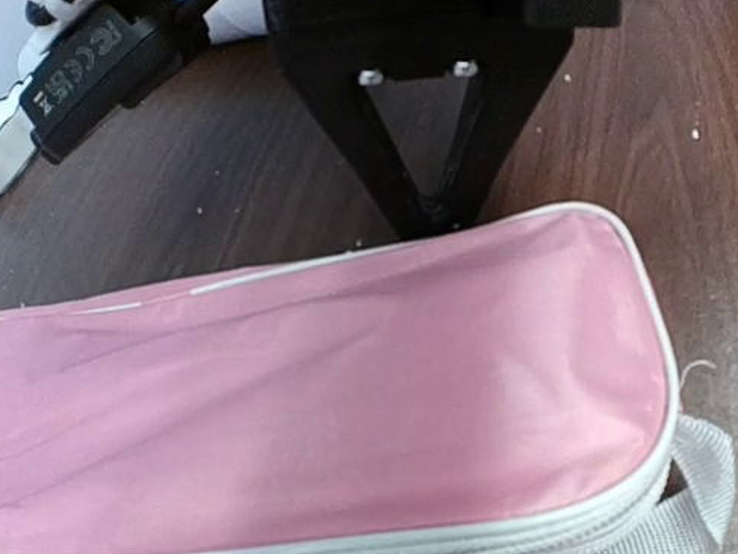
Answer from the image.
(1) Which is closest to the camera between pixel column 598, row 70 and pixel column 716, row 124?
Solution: Pixel column 716, row 124
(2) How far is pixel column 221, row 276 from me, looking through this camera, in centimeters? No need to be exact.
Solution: Approximately 19 centimetres
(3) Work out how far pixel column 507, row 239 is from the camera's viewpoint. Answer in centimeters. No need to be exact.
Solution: Approximately 13 centimetres
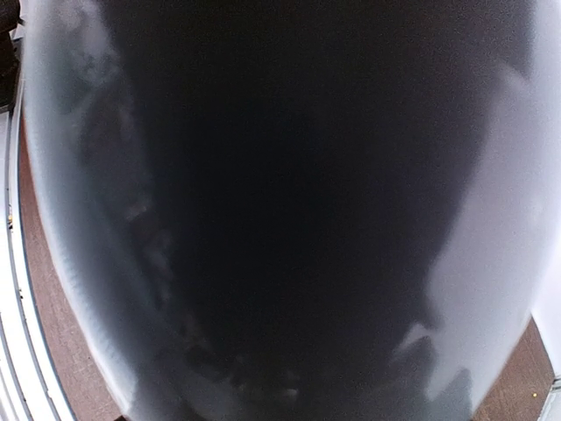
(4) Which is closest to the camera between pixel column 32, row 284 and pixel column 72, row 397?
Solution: Pixel column 72, row 397
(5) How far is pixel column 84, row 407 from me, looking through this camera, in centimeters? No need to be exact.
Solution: Approximately 18 centimetres
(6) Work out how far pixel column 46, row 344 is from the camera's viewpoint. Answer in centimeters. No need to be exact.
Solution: Approximately 19 centimetres
